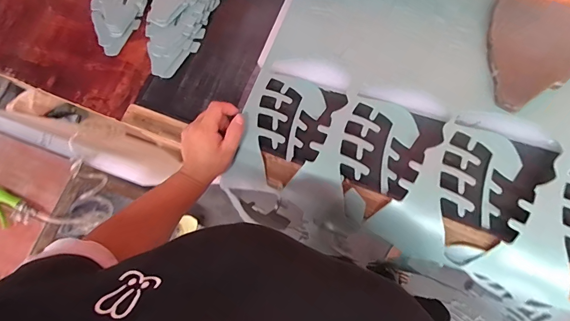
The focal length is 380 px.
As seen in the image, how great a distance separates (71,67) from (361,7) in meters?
0.503

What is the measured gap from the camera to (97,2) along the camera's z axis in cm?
69.1

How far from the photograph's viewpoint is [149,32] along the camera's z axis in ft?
2.135

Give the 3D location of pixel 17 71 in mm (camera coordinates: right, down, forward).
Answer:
(-496, -165, 710)

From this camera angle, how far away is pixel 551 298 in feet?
1.384

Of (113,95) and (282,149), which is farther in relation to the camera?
(113,95)

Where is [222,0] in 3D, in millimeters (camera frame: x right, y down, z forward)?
(-105, -266, 637)

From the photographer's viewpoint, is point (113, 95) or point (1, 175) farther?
point (1, 175)

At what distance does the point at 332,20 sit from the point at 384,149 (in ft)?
0.684

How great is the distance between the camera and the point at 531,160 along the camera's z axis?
472mm

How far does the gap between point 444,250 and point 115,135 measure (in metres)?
0.970

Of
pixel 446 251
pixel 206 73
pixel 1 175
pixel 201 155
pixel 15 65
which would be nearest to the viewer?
pixel 446 251

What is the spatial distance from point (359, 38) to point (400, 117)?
13.2 centimetres

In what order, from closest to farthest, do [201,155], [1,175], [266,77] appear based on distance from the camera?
[201,155], [266,77], [1,175]

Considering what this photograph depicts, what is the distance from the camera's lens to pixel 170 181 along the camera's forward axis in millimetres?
504

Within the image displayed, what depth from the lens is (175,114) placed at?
59.6 cm

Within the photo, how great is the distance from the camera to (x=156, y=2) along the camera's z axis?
2.143ft

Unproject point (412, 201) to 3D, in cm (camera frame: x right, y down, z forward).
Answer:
(15.1, 4.9, 45.3)

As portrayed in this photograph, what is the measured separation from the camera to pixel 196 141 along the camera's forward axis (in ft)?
1.626

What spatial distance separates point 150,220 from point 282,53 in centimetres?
29.3

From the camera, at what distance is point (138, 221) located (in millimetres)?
475

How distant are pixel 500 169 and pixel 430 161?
0.090 metres

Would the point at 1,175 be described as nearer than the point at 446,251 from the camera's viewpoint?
No
